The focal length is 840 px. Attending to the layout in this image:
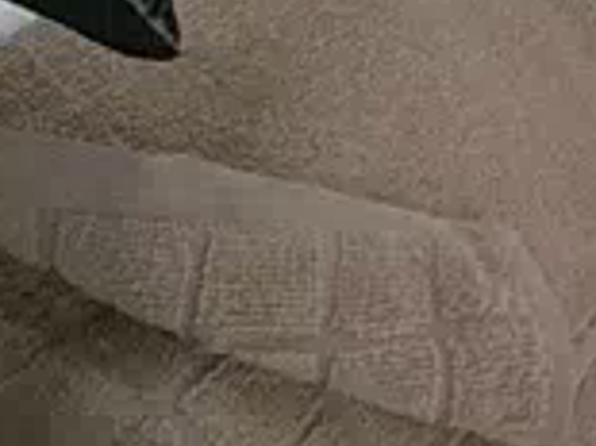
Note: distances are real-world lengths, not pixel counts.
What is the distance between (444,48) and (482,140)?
3.3cm

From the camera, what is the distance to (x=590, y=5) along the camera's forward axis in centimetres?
29.8

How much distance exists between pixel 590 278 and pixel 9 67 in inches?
6.82

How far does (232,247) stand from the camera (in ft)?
0.698

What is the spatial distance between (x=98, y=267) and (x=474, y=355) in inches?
3.76

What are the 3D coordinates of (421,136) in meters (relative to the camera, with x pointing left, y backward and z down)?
(-0.038, -0.255, -0.026)

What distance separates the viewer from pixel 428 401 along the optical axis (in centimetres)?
21.6

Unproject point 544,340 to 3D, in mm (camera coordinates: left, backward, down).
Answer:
(-69, -228, 33)

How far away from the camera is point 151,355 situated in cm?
21.2

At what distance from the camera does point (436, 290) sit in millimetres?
223

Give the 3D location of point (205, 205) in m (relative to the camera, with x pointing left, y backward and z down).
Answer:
(0.021, -0.215, -0.004)

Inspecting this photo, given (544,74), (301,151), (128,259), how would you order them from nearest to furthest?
(128,259) → (301,151) → (544,74)

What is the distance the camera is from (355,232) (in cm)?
22.3

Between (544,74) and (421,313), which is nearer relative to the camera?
(421,313)

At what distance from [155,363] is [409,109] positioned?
10.6cm

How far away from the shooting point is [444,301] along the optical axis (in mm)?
222

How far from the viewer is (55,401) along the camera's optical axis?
203 millimetres

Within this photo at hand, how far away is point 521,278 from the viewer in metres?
0.235

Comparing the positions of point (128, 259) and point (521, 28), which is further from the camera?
point (521, 28)

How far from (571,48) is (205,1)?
130mm

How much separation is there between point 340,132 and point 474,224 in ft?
0.154

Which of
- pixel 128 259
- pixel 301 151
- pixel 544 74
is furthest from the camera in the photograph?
pixel 544 74

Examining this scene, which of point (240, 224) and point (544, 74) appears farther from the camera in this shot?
point (544, 74)
